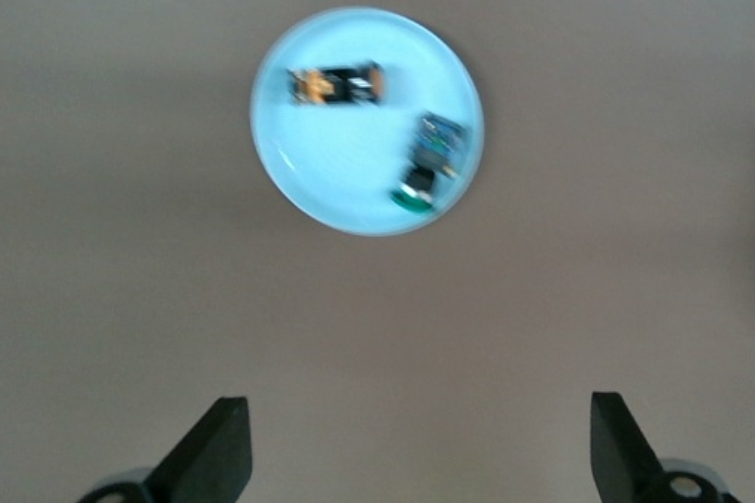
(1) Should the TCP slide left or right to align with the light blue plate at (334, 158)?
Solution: left
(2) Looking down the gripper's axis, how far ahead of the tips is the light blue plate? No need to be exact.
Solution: About 34 cm along the axis.
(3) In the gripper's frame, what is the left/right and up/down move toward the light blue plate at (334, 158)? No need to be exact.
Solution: You'd move 10 cm to the left and 6 cm up.
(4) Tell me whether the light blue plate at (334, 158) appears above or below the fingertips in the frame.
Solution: The light blue plate at (334, 158) appears above the fingertips in the frame.
